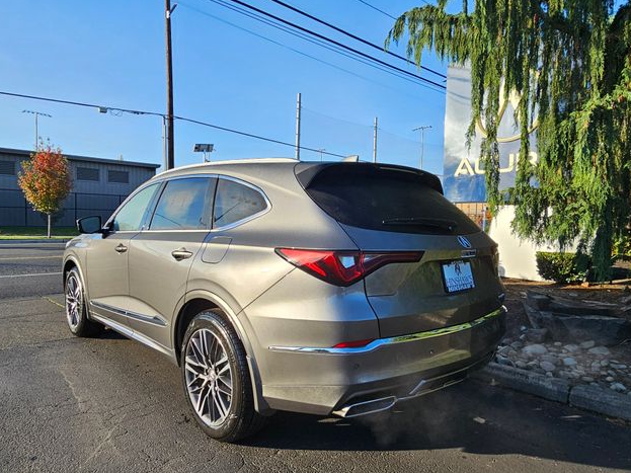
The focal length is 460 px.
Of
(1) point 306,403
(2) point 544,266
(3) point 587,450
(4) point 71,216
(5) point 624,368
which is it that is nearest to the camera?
(1) point 306,403

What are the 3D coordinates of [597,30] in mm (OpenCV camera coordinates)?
(3129, -2284, 5069)

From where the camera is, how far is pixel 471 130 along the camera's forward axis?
6091mm

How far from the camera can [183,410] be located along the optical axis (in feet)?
11.0

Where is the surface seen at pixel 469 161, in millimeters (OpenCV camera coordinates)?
(5065, -2464, 14997)

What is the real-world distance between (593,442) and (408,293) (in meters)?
1.75

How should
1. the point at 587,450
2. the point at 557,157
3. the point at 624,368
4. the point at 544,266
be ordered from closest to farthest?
the point at 587,450 → the point at 624,368 → the point at 557,157 → the point at 544,266

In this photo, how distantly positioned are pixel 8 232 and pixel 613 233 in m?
31.2

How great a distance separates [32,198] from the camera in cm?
2494

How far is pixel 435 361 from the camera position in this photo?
260 cm

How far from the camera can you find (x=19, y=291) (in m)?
7.91

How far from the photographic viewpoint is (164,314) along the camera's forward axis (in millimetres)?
3372

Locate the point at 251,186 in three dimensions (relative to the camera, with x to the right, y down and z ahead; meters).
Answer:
(-0.42, -0.33, 3.04)

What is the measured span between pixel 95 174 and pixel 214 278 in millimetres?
38402

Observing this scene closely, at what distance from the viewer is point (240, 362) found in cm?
267

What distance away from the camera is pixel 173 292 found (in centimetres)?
325

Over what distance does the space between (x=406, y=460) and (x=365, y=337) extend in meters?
0.95

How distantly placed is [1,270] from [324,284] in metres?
10.6

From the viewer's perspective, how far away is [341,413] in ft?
7.79

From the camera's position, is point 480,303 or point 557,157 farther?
point 557,157

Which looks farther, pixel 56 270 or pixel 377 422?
pixel 56 270

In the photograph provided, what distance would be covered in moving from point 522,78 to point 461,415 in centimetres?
405

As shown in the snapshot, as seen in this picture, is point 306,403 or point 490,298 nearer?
point 306,403
